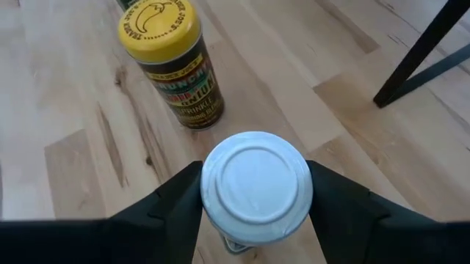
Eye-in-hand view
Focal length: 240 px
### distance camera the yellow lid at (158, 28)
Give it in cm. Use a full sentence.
The depth at the yellow lid at (158, 28) is 13.5 cm.

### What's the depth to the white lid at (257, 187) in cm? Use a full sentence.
In camera coordinates, the white lid at (257, 187) has a depth of 9.1 cm.

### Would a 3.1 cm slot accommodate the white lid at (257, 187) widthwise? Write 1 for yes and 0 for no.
0

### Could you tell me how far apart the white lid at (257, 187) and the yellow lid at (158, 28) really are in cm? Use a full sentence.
A straight line from the white lid at (257, 187) to the yellow lid at (158, 28) would be 10.5 cm long.

